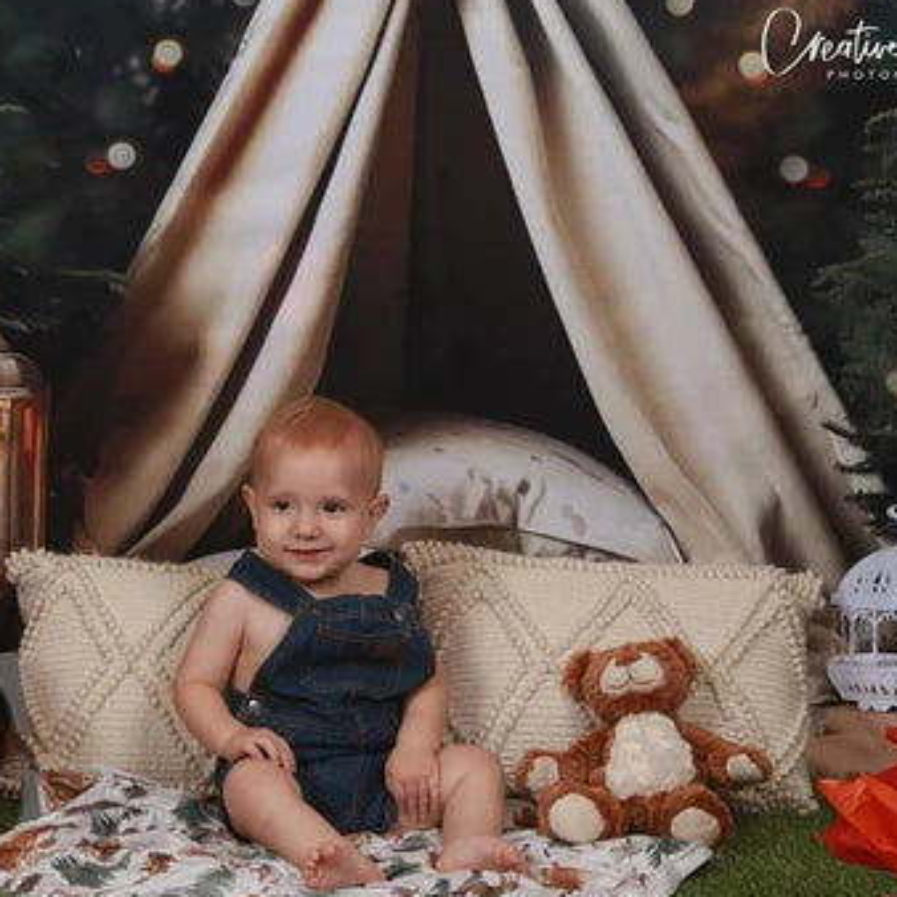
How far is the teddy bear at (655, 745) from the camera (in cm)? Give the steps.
Endpoints: (517, 770), (772, 770)
Real size: about 34.2 cm
Apparent size = 772 - 517 = 255 px
Focal length: about 2130 px
Distance from the camera = focal length * real size / apparent size = 2130 * 34.2 / 255 = 285.7 cm
